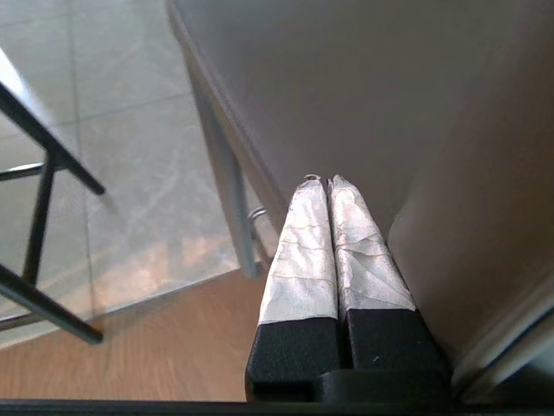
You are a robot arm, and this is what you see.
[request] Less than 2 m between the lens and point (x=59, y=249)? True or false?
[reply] True
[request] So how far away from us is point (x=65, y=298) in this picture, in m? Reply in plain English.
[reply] It's about 0.783 m away.
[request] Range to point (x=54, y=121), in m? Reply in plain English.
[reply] 1.086 m from the camera.
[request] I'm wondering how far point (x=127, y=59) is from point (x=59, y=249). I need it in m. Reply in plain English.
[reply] Looks like 0.703 m.
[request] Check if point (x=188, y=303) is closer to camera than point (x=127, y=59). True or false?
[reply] True
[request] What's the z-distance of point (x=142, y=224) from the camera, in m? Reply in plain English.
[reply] 0.879 m.
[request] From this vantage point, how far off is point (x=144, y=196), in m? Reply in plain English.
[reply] Depth: 0.925 m.
